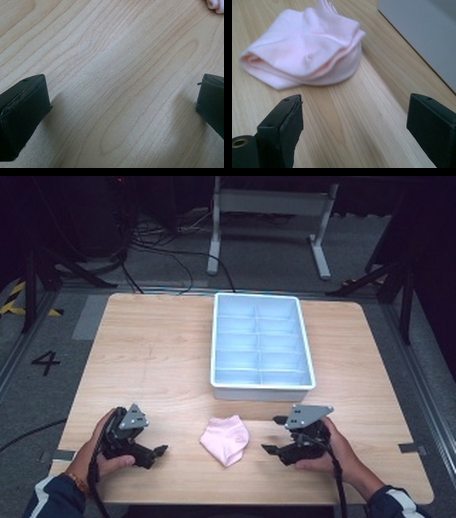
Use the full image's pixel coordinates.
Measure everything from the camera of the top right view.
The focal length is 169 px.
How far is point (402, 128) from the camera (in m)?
0.136
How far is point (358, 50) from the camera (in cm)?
14.4
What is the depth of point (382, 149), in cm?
12.8
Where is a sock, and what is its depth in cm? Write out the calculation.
Location: (305, 46)
Opposite edges: (273, 87), (343, 17)
Size in the image = sqrt((343 - 273)^2 + (87 - 17)^2) = 99 px
Physical size: about 8.8 cm
Distance = focal length * physical size / size in the image = 169 * 8.8 / 99 = 15.0 cm
